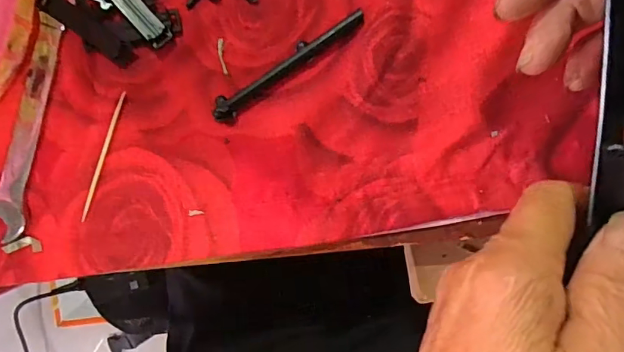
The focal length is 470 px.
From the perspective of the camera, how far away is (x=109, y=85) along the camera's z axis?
0.214 meters

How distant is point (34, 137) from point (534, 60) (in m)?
0.217

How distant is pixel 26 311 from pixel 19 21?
24.48 inches

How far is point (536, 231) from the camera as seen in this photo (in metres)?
0.159

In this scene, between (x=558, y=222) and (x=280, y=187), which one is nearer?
(x=558, y=222)

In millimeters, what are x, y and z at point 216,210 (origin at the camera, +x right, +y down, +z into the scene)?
(-45, 16, 215)

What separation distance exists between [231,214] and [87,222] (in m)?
0.068

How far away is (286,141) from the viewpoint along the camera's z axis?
0.705ft

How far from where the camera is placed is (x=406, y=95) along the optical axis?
0.217 m

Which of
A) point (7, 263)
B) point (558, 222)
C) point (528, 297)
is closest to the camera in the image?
point (528, 297)

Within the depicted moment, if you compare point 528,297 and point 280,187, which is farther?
point 280,187

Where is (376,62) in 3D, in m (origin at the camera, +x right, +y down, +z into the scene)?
(0.029, -0.051, 0.215)

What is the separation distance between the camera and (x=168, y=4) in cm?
21.6

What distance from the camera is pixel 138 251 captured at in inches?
8.43

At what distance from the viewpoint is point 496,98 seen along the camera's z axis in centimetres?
21.7

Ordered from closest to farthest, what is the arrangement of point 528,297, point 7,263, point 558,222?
1. point 528,297
2. point 558,222
3. point 7,263

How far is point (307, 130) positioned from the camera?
0.215 metres

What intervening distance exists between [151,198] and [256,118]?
0.203 ft

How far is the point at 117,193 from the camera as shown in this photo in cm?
21.4

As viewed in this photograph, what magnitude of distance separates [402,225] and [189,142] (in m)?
0.106

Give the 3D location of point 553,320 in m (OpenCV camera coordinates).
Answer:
(0.071, 0.043, 0.140)

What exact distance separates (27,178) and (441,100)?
19.7 cm
